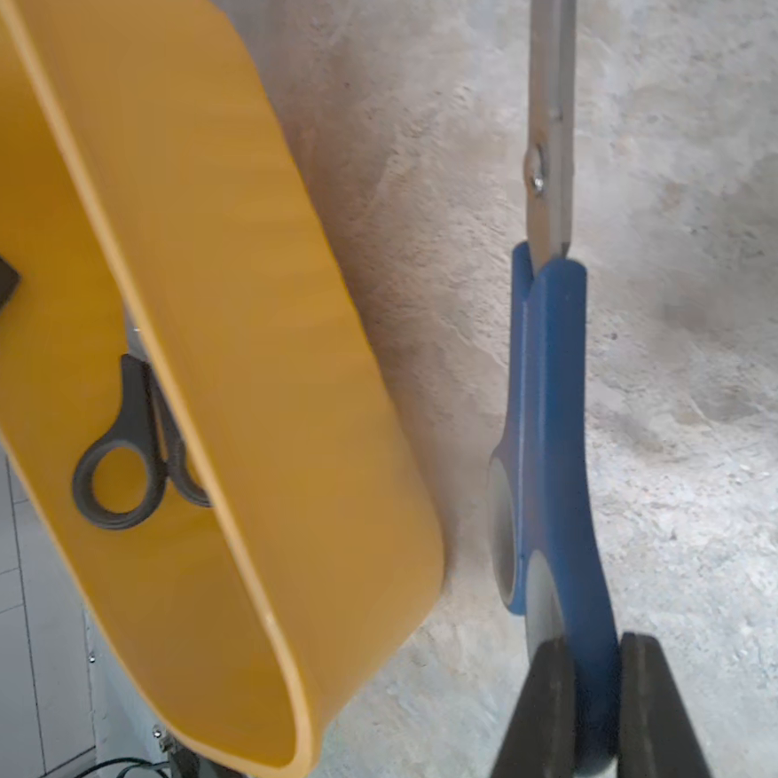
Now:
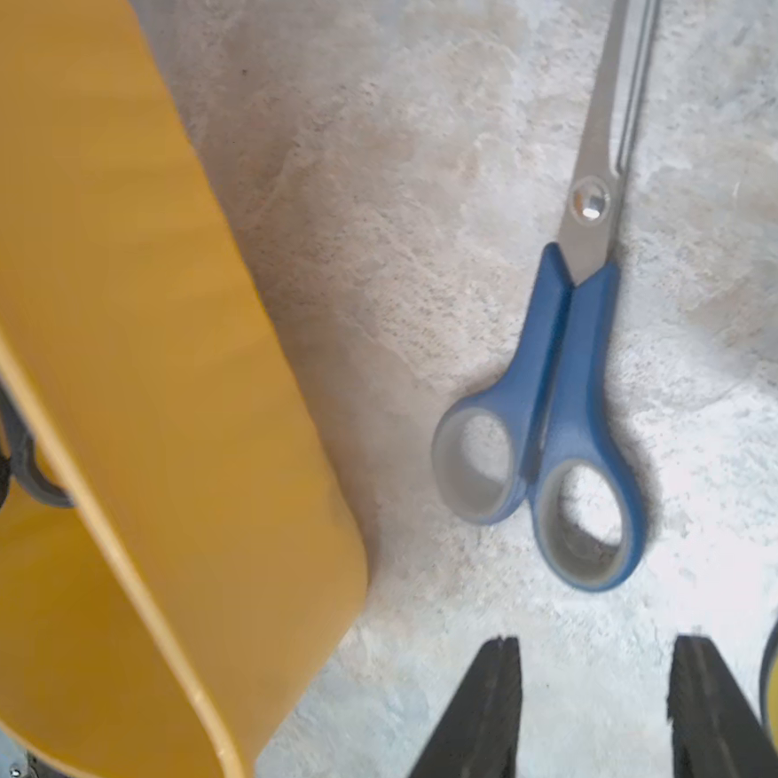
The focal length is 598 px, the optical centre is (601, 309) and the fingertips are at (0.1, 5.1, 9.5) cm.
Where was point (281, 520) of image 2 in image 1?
[377, 519]
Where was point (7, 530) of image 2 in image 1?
[163, 528]
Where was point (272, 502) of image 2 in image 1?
[369, 501]
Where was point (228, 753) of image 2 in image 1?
[304, 720]
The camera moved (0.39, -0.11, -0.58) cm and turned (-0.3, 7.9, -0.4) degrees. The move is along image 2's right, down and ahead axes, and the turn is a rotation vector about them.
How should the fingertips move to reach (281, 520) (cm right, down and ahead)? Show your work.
Match in image 1: (377, 519)
Lens distortion: small
With the camera's turn undone = (377, 519) rotated by (0.3, -7.9, 0.4) degrees = (276, 527)
Parallax in y = 527 - 520 = 7 px, too small to triangulate
Depth ≈ 16.7 cm
Right of the camera ≈ -8.9 cm
Down from the camera ≈ 5.5 cm
From the fingertips = (right, down, depth) - fingertips = (-8.9, 5.5, 16.7) - (0.1, 5.1, 9.5) = (-9.0, 0.4, 7.2) cm
If I closed now, would that point be between the fingertips? no
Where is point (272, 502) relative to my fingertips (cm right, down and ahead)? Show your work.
Match in image 1: (369, 501)
Lens distortion: small
With the camera's turn undone = (369, 501) rotated by (0.3, -7.9, 0.4) degrees = (267, 508)
Parallax in y = 508 - 502 = 6 px, too small to triangulate
Depth ≈ 16.5 cm
Right of the camera ≈ -9.1 cm
Down from the camera ≈ 5.0 cm
From the fingertips = (right, down, depth) - fingertips = (-9.1, 5.0, 16.5) - (0.1, 5.1, 9.5) = (-9.2, -0.1, 7.0) cm
If I closed now, would that point be between the fingertips? no
